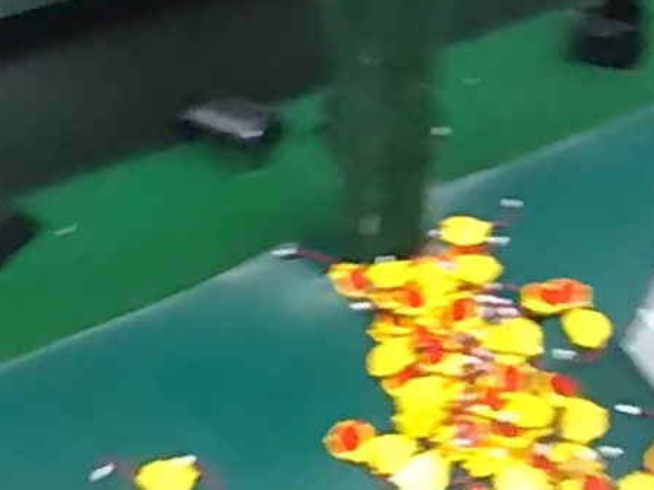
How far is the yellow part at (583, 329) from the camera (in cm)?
49.7
